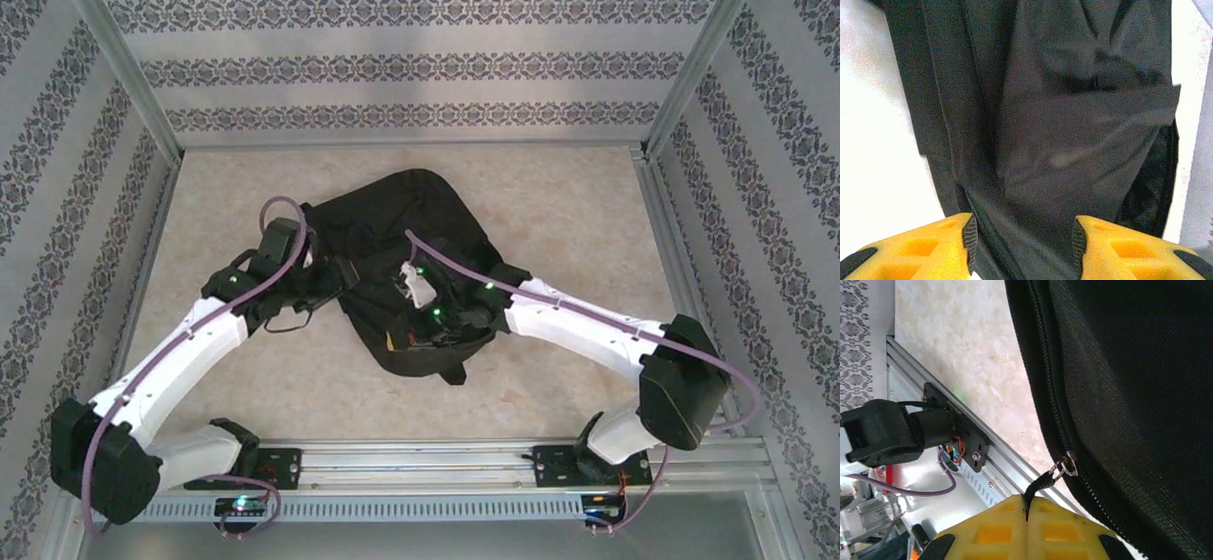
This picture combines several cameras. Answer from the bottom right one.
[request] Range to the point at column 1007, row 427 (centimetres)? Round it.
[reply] Estimated at 31 centimetres.
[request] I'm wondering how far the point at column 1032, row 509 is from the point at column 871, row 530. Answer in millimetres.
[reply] My estimate is 786 millimetres.
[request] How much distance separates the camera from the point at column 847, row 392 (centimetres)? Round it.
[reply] 55 centimetres, roughly.
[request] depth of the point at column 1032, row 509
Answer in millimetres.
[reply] Roughly 79 millimetres.
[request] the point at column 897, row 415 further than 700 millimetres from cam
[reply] No
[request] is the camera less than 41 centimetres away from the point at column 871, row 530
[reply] No
